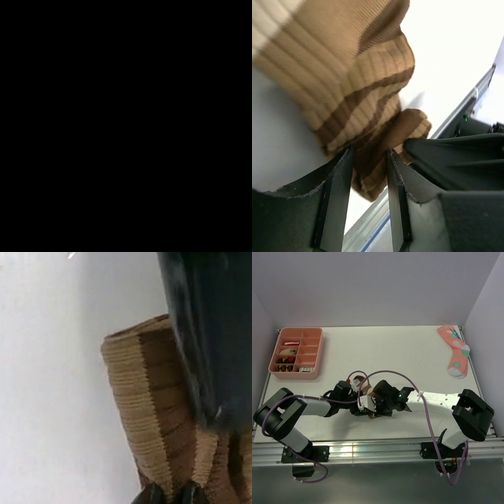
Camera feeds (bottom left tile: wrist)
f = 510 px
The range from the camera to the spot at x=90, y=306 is 165 millimeters.
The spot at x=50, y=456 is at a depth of 176 millimeters.
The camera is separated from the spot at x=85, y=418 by 173 millimeters.
